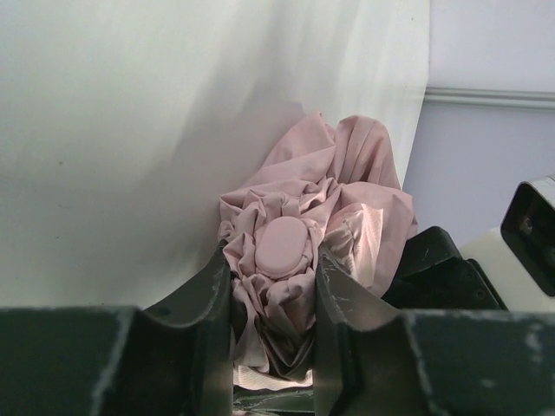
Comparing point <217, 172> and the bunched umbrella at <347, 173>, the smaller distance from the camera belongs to point <217, 172>.
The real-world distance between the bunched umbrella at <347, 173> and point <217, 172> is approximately 7.1cm.
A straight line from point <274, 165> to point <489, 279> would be 12.0cm long.
